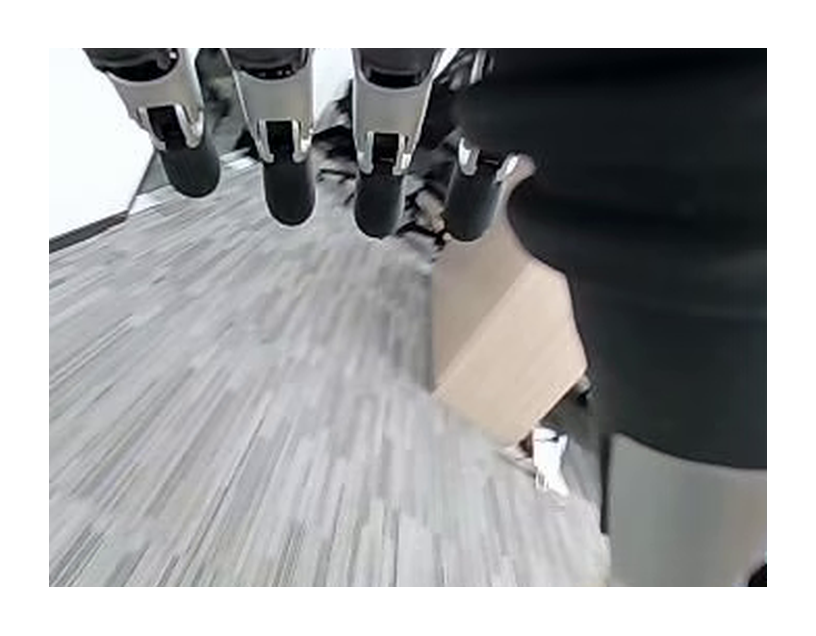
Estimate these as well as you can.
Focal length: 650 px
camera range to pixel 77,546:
90 centimetres
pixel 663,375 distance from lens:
7 centimetres
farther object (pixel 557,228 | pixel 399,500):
Pixel 399,500
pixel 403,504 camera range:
155 centimetres
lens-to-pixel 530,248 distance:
8 centimetres
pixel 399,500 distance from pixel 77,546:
82 centimetres
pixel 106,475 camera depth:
106 centimetres
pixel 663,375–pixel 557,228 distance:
2 centimetres
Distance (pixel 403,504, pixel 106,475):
73 centimetres
